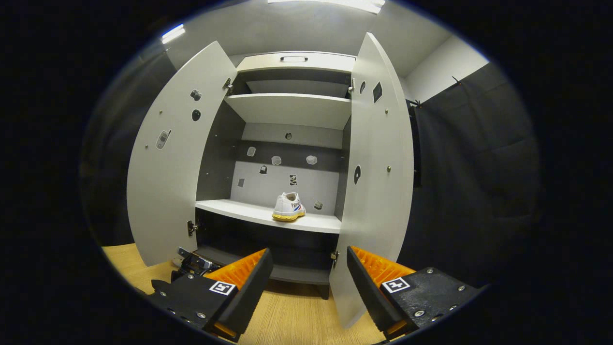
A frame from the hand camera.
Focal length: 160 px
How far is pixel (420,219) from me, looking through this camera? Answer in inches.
27
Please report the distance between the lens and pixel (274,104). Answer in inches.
20
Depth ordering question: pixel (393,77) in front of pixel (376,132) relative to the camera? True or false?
True
